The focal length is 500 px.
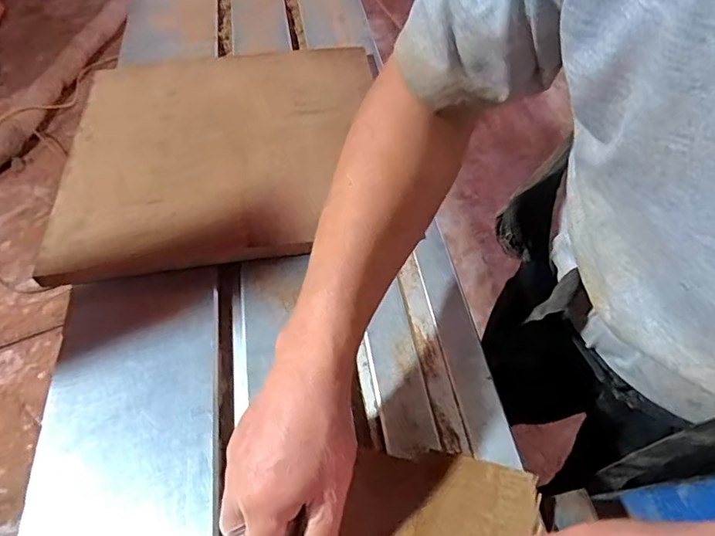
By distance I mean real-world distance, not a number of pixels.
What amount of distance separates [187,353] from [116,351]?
6.6 cm

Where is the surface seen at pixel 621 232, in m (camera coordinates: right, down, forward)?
(0.161, -0.022, 0.308)

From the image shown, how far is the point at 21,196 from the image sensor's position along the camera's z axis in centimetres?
182.7

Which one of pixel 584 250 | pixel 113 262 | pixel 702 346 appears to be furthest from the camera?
pixel 113 262

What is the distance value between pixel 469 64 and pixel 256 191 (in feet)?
0.912

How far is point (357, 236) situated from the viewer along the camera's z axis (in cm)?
32.3

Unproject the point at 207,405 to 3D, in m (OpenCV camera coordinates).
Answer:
(-0.125, 0.114, 0.420)

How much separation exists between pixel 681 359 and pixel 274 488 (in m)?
0.261

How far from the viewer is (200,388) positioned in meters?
0.427

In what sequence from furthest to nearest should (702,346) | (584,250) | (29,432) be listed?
(29,432) → (584,250) → (702,346)

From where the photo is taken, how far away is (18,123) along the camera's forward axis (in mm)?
1927

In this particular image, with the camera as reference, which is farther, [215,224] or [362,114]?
[215,224]

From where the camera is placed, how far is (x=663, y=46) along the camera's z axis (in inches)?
8.32

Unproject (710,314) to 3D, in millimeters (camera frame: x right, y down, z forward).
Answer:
(195, 26, 279)

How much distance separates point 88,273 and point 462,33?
1.311ft

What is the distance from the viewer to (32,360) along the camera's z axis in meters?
1.422

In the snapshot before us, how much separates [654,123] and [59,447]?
458 mm

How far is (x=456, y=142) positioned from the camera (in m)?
0.378

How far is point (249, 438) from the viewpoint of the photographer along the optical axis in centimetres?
31.2

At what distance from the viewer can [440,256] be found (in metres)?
0.516

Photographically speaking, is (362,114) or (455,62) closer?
(455,62)

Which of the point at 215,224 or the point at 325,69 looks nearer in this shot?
the point at 215,224

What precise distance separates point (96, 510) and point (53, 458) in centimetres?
5.8
